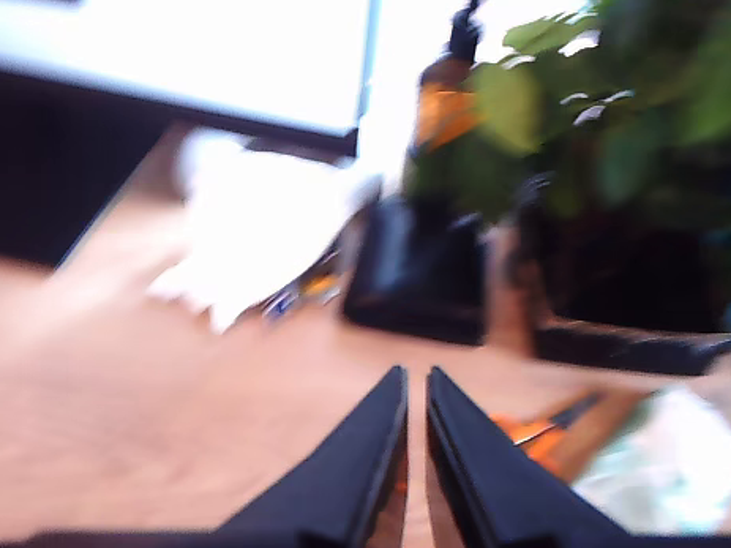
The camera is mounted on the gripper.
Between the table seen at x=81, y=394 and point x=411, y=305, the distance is 19.7 cm.
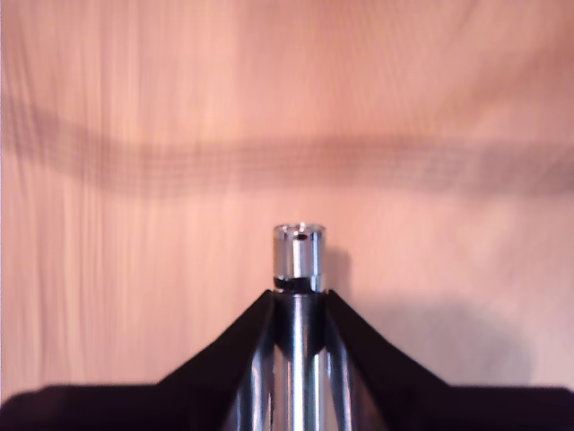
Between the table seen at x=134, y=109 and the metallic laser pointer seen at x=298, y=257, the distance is 10.9 cm.
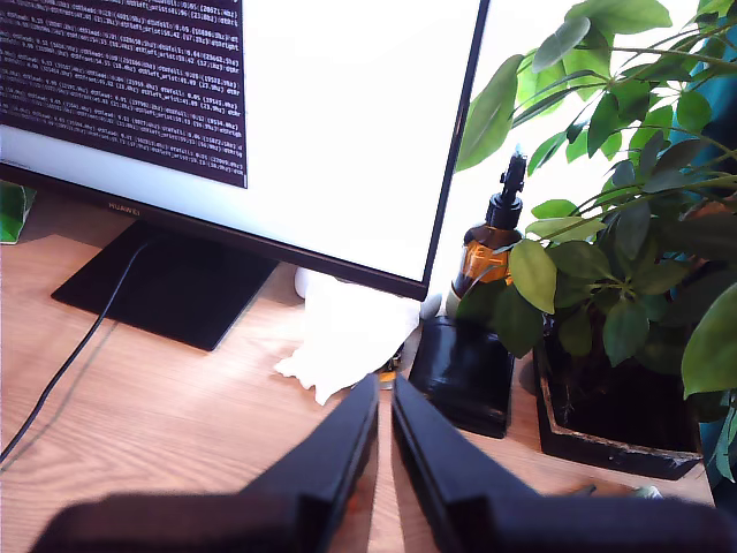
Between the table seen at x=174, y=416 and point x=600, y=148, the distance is 43.5 cm.
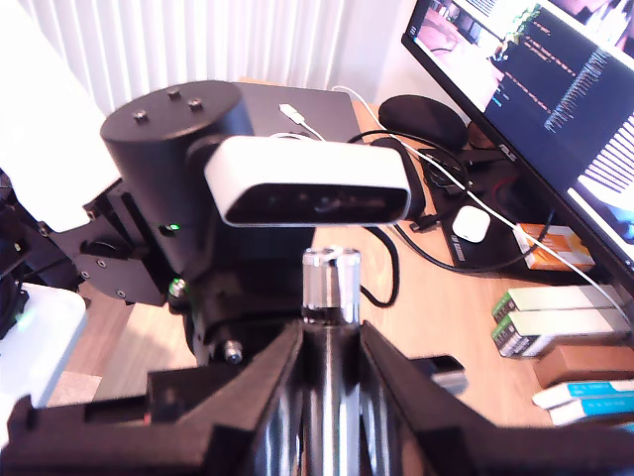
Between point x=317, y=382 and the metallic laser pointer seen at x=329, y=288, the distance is 2.4 cm.
